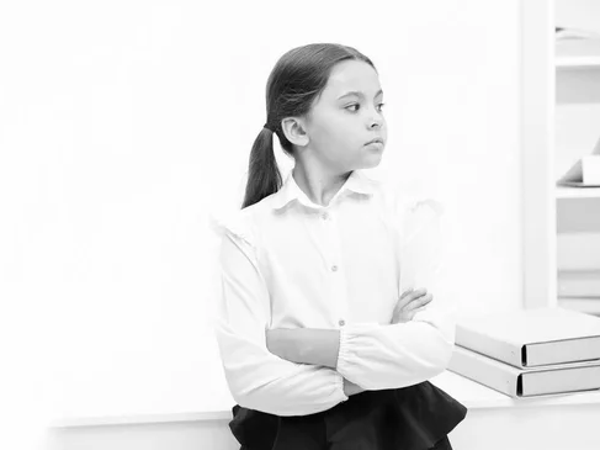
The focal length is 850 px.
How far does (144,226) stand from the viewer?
2.20 metres

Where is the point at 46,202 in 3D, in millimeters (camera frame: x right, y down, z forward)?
(-648, -57, 2182)

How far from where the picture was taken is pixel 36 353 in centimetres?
221

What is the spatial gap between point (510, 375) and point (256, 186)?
22.9 inches

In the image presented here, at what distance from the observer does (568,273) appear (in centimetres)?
224

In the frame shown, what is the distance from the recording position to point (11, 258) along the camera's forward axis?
7.20 ft

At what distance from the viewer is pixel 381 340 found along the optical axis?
1.29 m

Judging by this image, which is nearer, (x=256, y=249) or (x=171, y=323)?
(x=256, y=249)

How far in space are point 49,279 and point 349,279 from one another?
43.0 inches

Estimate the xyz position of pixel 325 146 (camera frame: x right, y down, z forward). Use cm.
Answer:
(4, -13, 136)

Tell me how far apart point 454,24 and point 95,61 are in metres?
0.93

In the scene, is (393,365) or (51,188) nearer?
(393,365)

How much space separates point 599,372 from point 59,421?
99 cm

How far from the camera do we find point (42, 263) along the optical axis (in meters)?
2.19

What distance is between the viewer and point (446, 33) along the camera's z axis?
2205mm

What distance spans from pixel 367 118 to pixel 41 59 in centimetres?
115

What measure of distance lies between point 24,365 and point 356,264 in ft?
3.93

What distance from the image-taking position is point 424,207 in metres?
1.43

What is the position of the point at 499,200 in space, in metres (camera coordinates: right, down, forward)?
(0.54, -0.07, 2.26)

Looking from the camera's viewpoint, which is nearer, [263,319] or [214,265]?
[263,319]

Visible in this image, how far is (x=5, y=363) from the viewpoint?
2211 mm
